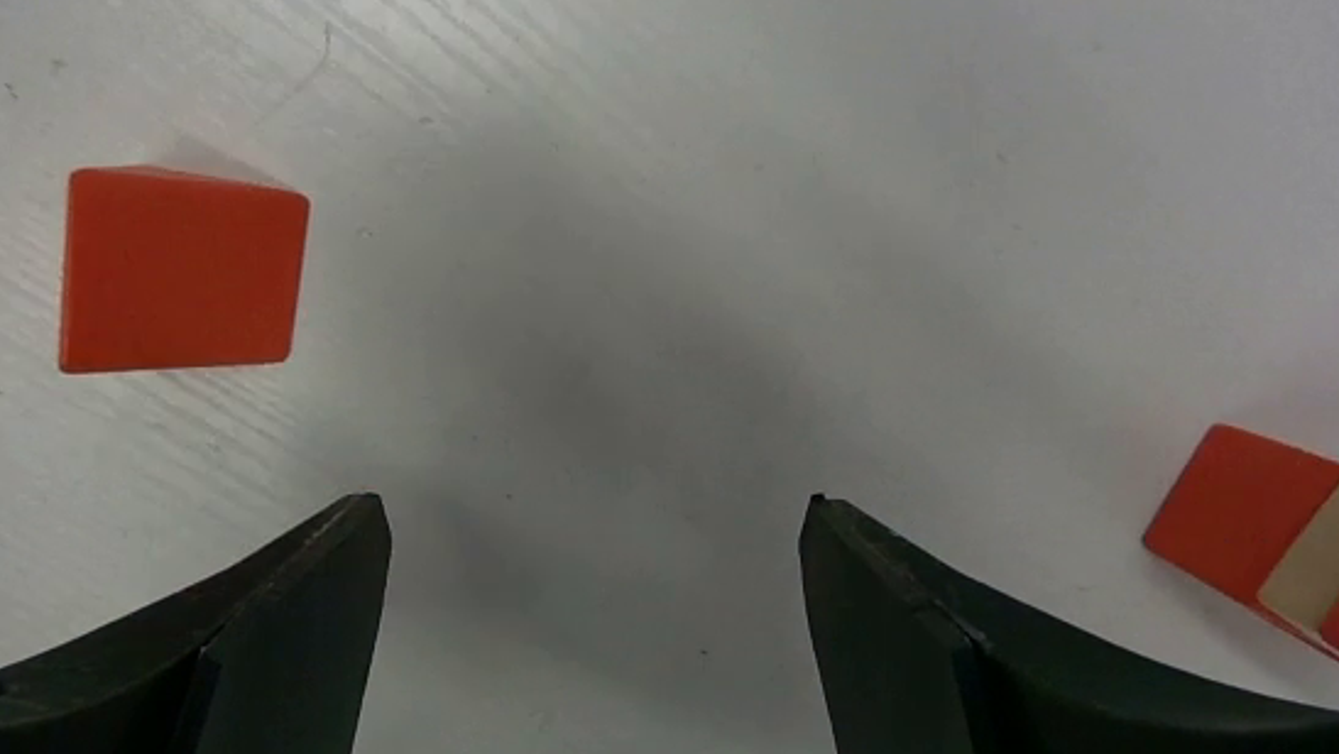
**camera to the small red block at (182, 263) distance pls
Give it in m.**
0.150 m

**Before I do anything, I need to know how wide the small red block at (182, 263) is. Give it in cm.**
3.6 cm

